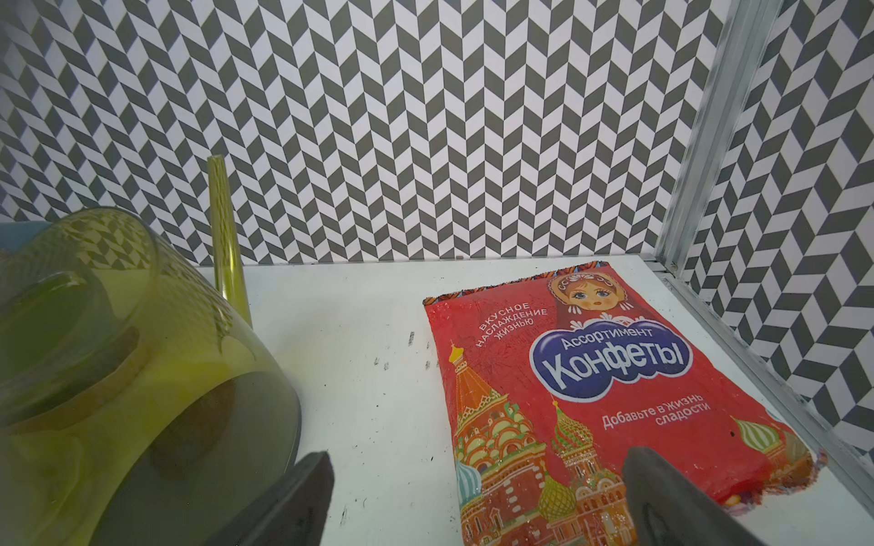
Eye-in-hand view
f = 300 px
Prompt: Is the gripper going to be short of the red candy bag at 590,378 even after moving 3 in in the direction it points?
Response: yes

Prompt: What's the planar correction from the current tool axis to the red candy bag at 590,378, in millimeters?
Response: 85 mm right, 60 mm down

